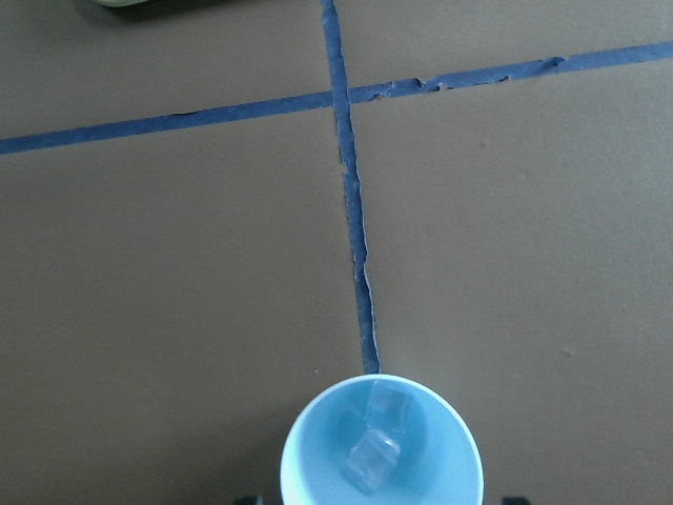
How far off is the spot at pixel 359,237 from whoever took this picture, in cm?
roughly 28 centimeters
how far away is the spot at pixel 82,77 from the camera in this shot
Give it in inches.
roughly 12 inches
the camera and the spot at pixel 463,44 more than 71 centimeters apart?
no
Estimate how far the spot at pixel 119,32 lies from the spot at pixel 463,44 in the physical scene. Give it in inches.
roughly 9 inches
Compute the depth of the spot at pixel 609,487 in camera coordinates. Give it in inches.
roughly 10 inches
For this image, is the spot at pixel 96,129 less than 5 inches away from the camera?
no
